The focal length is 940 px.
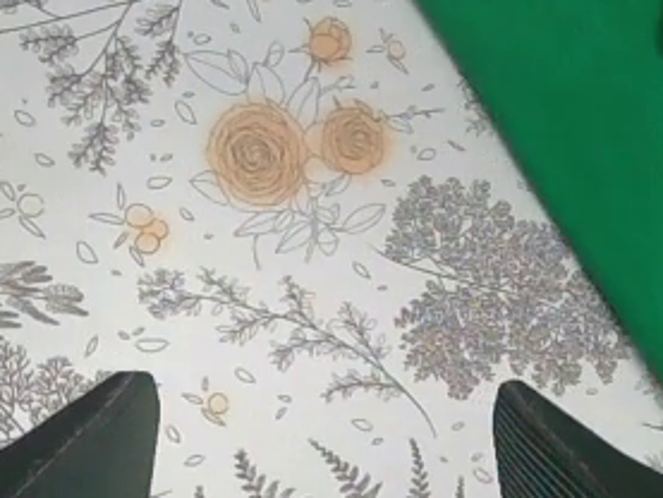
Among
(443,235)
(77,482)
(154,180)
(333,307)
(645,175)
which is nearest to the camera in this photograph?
(77,482)

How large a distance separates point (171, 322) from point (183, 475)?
0.054 metres

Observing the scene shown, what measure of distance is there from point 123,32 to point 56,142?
0.047m

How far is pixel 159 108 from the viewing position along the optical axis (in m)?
0.337

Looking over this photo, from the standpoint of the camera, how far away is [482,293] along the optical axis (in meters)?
0.389

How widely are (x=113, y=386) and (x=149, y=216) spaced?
0.655 feet

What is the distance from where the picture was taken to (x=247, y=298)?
343 millimetres

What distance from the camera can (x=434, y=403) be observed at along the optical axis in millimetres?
373

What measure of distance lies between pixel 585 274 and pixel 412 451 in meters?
0.115

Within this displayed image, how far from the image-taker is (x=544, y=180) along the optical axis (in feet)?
1.317

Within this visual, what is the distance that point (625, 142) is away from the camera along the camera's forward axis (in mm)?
422

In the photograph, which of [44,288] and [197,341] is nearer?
[44,288]

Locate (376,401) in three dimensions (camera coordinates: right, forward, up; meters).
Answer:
(0.018, 0.362, -0.059)

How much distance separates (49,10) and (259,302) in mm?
125

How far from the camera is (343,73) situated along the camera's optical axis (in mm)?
371

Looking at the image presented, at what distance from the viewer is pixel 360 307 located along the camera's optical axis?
1.192 feet

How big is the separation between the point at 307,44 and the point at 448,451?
0.169 m

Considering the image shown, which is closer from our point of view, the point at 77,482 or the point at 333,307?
the point at 77,482

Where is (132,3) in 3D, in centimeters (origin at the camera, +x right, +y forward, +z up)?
(-7.1, 33.7, 8.7)

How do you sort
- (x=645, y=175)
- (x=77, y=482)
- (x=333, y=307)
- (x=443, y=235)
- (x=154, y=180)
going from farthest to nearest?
(x=645, y=175) → (x=443, y=235) → (x=333, y=307) → (x=154, y=180) → (x=77, y=482)

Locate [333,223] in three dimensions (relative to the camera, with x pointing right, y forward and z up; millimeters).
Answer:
(1, 362, 9)

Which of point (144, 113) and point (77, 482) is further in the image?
point (144, 113)

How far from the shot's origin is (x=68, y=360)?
31.3 centimetres
